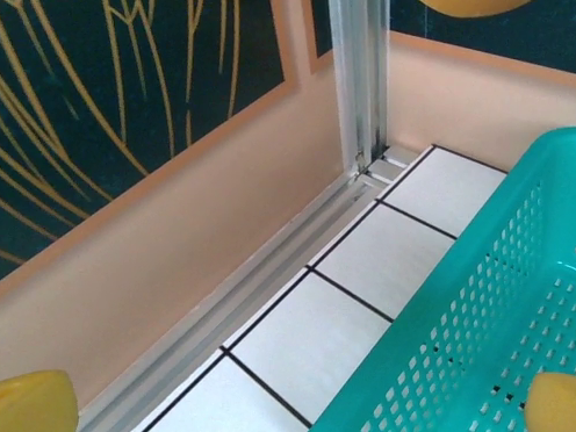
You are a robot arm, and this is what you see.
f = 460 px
Which has more distance from the camera: the teal basket at pixel (x=470, y=294) or the spot at (x=299, y=350)?
The spot at (x=299, y=350).
Find the depth of the spot at (x=117, y=202). Give it in millimeters.
~334 mm.
Give me the range from the camera to the spot at (x=76, y=195). Give it in millimeters.
~308 mm.
Now find how far the spot at (x=152, y=229) is from the spot at (x=76, y=195). Give it in millimeters.
~71 mm.
